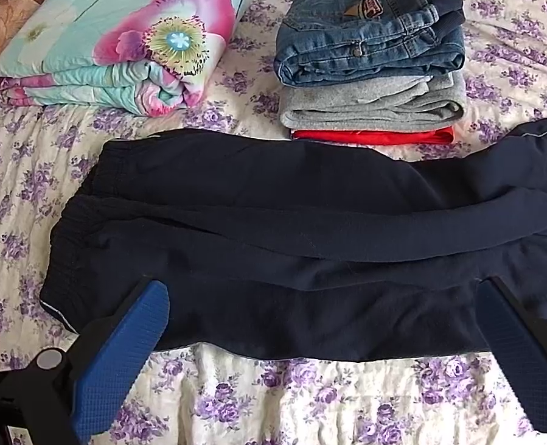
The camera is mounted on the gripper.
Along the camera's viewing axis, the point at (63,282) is 0.360 meters out.
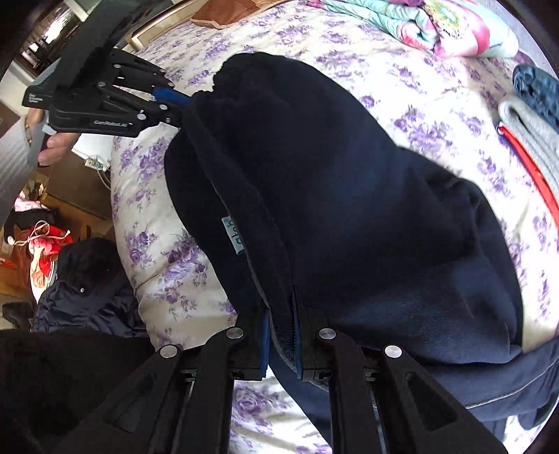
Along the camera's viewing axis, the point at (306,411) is 0.138 meters out.
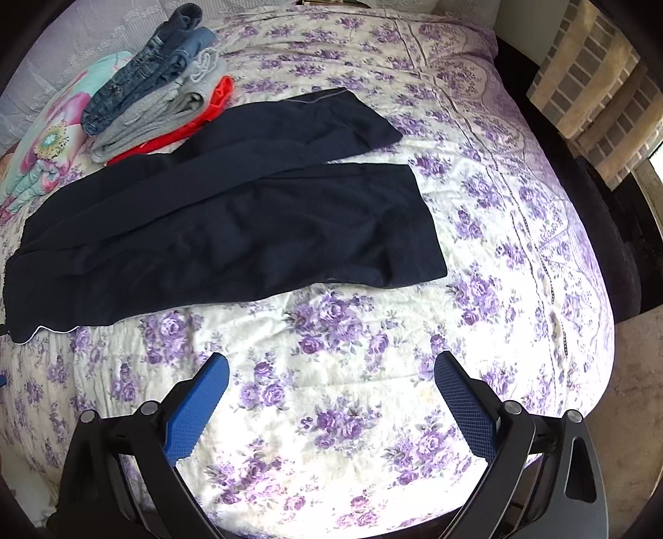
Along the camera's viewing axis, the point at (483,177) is 0.311 meters out.
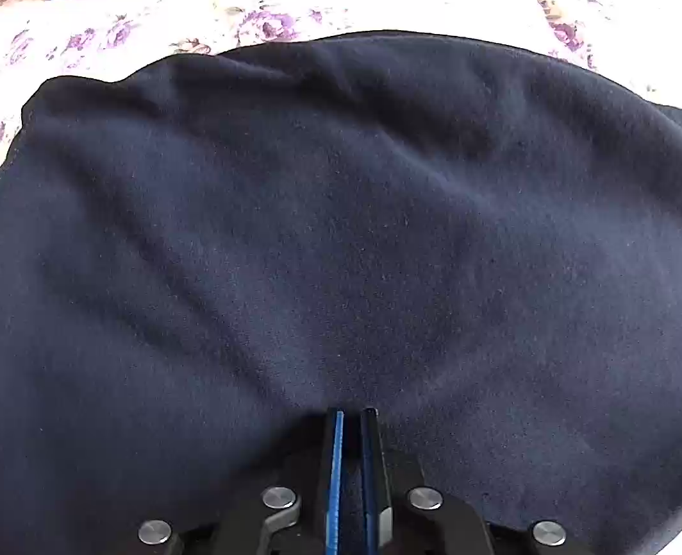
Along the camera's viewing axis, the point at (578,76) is 0.130 meters out.
